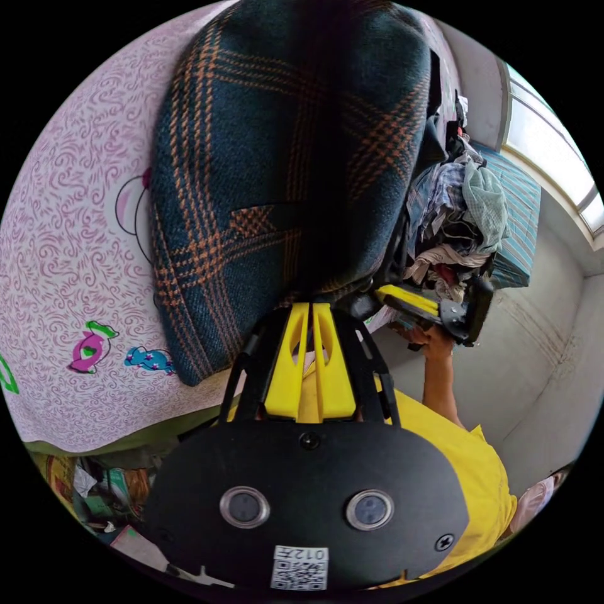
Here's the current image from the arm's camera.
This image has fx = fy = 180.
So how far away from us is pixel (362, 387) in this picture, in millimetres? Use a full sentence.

The camera sees pixel (362, 387) at a depth of 69 mm.

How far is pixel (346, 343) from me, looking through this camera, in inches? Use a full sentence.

The estimated depth of pixel (346, 343) from the camera is 3.6 in.

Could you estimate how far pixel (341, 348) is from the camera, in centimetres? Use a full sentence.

Pixel (341, 348) sits 9.0 cm from the camera.

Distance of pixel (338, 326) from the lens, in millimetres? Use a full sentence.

From where the picture was taken, pixel (338, 326) is about 103 mm away.

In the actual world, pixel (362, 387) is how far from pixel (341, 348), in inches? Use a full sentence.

Measured in 3D, the distance from pixel (362, 387) to pixel (341, 348) is 1.0 in.

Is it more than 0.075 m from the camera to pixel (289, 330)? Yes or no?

Yes.

